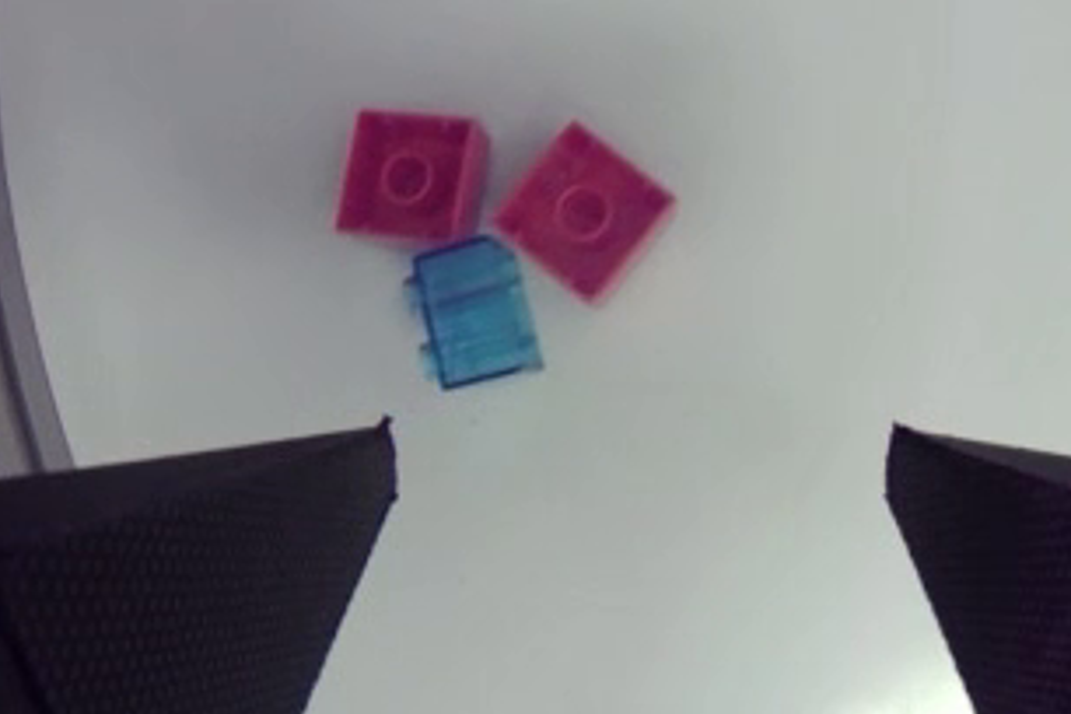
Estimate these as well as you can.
the blue brick depth: 0.175 m
the blue brick est. width: 0.025 m
